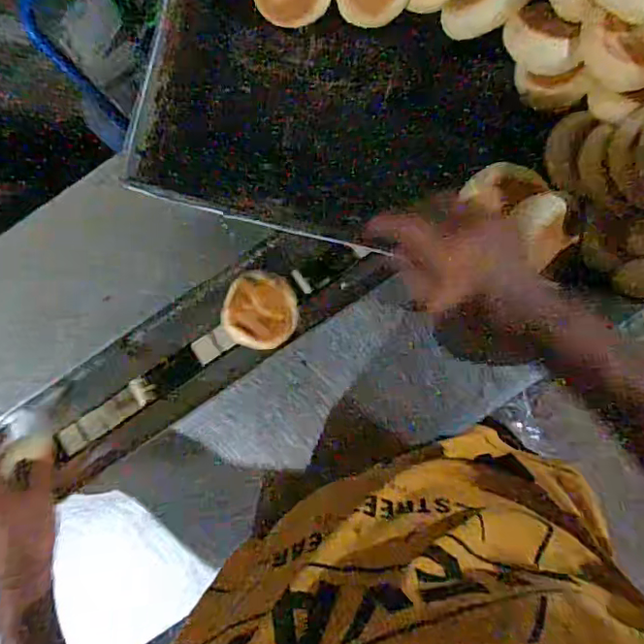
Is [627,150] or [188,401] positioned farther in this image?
[188,401]

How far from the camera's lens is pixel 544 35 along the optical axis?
0.476 meters

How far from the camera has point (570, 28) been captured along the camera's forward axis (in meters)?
0.466

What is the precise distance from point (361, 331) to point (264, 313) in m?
0.103

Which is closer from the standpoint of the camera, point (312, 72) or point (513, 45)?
point (513, 45)

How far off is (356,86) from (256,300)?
0.245 m

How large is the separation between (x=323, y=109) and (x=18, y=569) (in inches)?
22.38

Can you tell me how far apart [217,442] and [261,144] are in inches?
12.30

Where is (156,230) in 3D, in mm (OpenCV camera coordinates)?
(-178, -98, 572)

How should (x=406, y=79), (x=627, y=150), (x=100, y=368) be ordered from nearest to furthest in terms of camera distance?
(x=627, y=150) < (x=406, y=79) < (x=100, y=368)

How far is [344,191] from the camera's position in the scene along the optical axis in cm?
56.0

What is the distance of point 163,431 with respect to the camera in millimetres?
577

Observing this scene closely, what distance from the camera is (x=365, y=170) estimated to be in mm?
557

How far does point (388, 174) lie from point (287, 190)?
106 millimetres

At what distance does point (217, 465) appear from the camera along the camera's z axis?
1.885 feet

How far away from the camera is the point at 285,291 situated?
0.572 m

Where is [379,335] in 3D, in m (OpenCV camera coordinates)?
(0.059, 0.013, 0.571)

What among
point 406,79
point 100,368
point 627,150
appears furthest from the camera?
point 100,368

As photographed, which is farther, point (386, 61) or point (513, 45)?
point (386, 61)

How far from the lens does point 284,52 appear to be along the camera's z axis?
0.540m

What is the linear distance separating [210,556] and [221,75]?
0.480m

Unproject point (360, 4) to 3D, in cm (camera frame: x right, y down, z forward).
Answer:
(3.8, -32.0, 52.7)

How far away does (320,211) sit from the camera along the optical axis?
56.2cm
